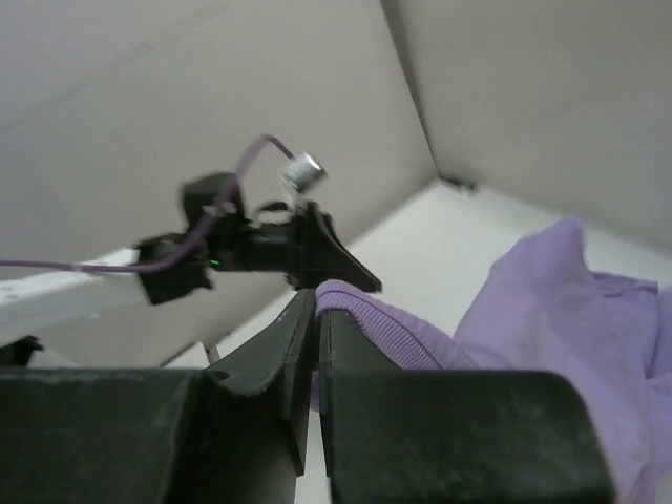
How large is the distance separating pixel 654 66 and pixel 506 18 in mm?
213

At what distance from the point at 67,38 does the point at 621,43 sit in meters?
0.75

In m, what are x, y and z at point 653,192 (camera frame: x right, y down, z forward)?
(0.445, -0.092, 0.570)

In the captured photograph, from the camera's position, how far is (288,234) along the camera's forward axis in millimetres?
459

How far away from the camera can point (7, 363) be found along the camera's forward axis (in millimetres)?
491

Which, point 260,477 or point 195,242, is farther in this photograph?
point 195,242

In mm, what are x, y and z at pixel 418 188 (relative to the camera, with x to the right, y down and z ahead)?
(204, -173, 1022)

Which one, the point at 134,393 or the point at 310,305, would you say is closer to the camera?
the point at 134,393

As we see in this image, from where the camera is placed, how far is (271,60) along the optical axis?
0.73 meters

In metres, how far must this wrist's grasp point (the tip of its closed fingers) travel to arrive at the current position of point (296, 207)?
0.33

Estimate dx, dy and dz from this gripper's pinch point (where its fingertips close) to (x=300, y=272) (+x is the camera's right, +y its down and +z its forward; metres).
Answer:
(-0.033, -0.001, 0.306)

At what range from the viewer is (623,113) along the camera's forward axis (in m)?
0.54

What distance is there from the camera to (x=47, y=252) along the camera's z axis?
709 millimetres

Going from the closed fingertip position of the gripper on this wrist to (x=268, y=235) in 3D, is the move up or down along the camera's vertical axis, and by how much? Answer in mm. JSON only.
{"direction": "up", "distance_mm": 42}

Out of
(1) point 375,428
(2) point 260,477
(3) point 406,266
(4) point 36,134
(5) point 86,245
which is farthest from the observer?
(3) point 406,266

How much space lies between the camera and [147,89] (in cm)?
66.7

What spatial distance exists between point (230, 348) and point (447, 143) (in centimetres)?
65.8

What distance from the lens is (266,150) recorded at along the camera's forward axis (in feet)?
2.65

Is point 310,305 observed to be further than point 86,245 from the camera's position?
No

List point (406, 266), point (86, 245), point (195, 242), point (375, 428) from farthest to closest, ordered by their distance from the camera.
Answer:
1. point (406, 266)
2. point (86, 245)
3. point (195, 242)
4. point (375, 428)

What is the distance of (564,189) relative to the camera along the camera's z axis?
70.0 centimetres

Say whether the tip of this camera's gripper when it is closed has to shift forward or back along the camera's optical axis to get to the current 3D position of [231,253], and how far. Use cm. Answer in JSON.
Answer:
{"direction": "forward", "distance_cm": 32.5}

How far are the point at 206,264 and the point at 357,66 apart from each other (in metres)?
0.55

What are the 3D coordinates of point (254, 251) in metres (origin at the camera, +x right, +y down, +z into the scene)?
(-0.093, -0.008, 0.470)

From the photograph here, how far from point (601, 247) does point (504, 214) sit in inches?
7.72

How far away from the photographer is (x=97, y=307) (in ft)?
1.53

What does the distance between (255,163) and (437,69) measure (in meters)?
0.39
